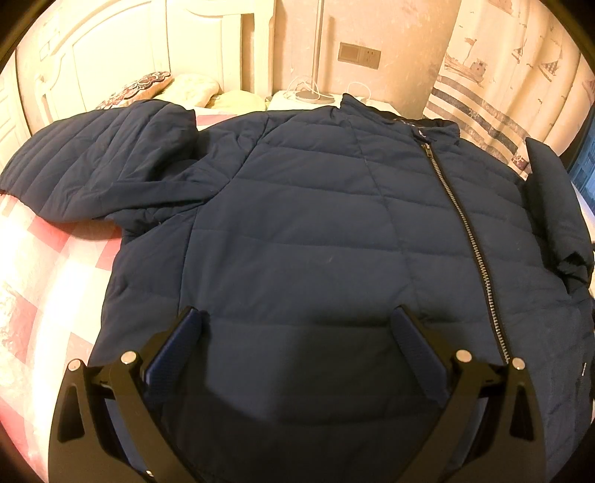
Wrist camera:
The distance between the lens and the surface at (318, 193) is 0.160 m.
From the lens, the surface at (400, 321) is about 0.097 m away.
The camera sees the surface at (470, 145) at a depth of 0.253 m.
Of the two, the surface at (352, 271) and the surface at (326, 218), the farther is the surface at (326, 218).
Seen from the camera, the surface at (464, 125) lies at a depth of 0.547 m.
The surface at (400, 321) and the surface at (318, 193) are 0.102 m apart.
